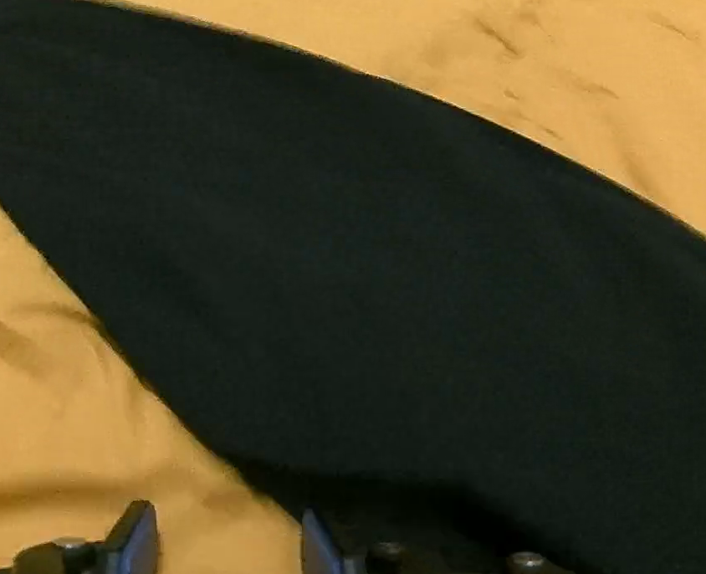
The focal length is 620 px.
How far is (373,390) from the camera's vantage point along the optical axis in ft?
0.616

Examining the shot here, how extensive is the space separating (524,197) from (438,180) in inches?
1.50

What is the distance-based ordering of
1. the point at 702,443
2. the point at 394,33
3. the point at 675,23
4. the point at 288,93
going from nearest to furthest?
the point at 702,443
the point at 288,93
the point at 394,33
the point at 675,23

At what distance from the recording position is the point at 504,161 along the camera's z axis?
10.99 inches

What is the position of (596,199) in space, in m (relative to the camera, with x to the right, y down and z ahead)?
(0.112, -0.041, 0.267)

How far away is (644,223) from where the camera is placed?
26.2 cm

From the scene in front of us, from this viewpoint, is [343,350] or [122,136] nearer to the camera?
[343,350]

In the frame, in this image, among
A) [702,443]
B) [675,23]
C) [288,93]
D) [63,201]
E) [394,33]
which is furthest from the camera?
[675,23]

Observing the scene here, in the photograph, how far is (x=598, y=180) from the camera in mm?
283

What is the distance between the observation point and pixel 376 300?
213 mm

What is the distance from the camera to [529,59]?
0.373m

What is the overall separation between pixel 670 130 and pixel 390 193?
0.207 meters

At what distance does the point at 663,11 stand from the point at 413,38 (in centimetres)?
28.7

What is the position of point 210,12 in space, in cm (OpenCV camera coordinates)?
(-8.6, -18.4, 37.6)

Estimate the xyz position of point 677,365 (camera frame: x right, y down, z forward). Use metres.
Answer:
(0.122, 0.025, 0.208)

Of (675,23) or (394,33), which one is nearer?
(394,33)

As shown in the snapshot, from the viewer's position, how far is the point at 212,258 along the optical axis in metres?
0.218

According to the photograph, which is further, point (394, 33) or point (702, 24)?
point (702, 24)

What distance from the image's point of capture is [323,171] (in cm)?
26.0

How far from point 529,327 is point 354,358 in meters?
0.066

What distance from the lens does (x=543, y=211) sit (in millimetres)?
258

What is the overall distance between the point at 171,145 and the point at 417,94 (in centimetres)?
13.0

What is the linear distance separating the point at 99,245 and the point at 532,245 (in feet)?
0.553
